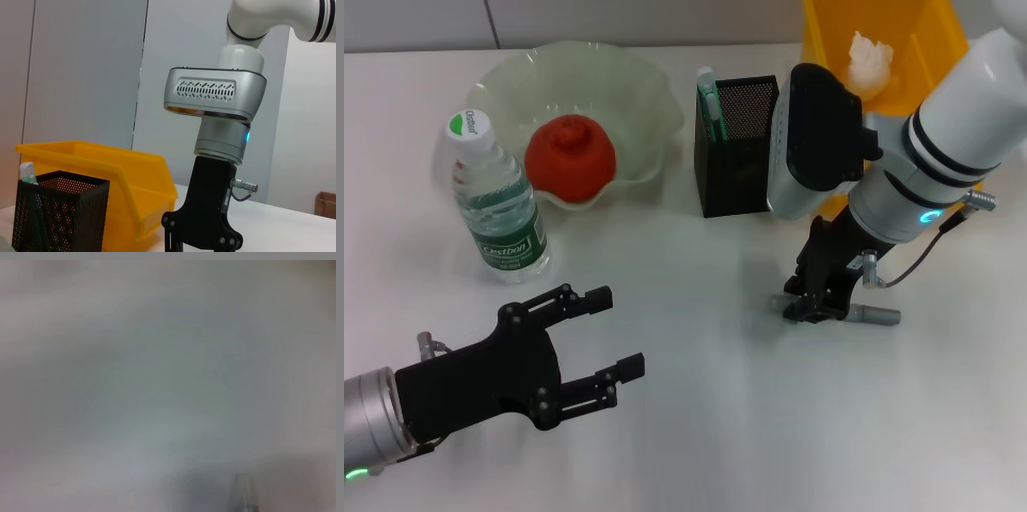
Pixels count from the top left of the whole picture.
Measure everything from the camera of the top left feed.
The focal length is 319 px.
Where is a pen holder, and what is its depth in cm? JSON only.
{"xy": [58, 215], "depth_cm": 31.9}
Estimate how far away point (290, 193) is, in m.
2.609
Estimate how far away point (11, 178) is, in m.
0.559
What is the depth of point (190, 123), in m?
0.920
